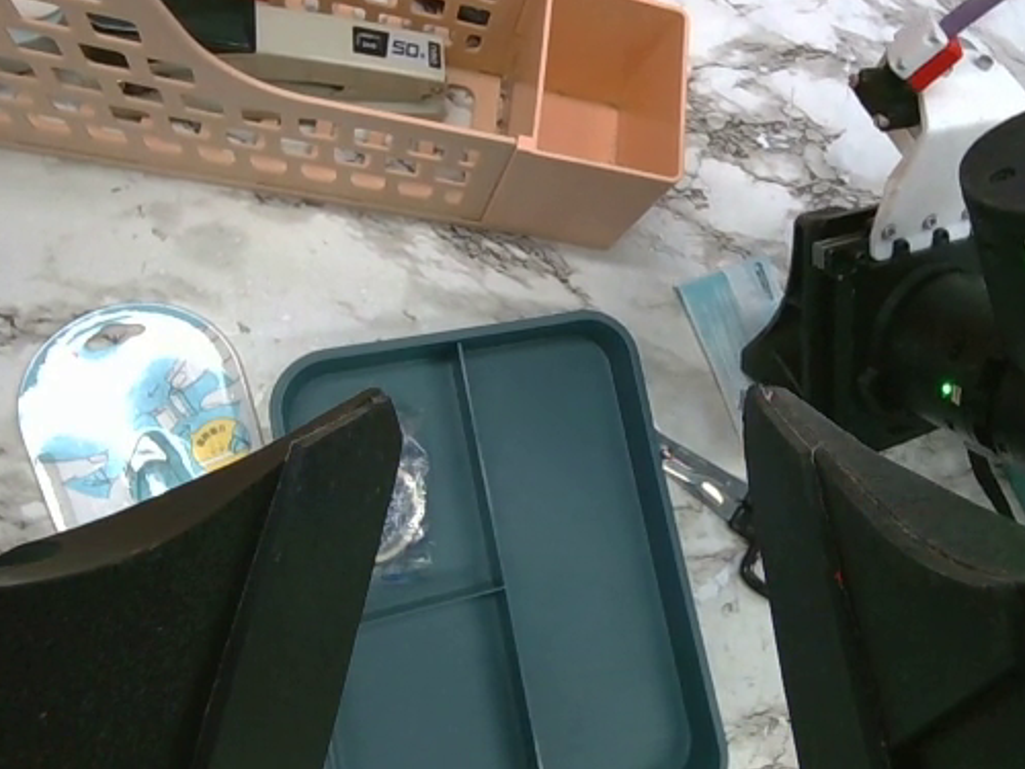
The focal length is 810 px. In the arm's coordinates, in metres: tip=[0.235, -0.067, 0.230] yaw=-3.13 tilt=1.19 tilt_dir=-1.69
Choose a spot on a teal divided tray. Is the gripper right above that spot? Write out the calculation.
Teal divided tray: at (540, 657)
Where the gripper would land: (436, 486)
Offset right in the image ~ 0.047 m
Offset up in the image ~ -0.072 m
Image right, in the arm's axes = (cos(yaw), sin(yaw)) = (cos(-3.13), sin(-3.13)) = (-1.000, -0.012)
Image up, in the arm's axes = (-sin(yaw), cos(yaw)) = (0.012, -1.000)
Move = offset right * image right + offset up * image up = 0.047 * (-1.000, -0.012) + (-0.072) * (0.012, -1.000) = (-0.048, 0.071) m
New position = tip + move = (0.235, -0.067) + (-0.048, 0.071) = (0.187, 0.004) m
Length of the move = sqrt((-0.048)**2 + 0.071**2) = 0.086 m
Lined up (within 0.02 m)? 0.086 >= 0.02, so no
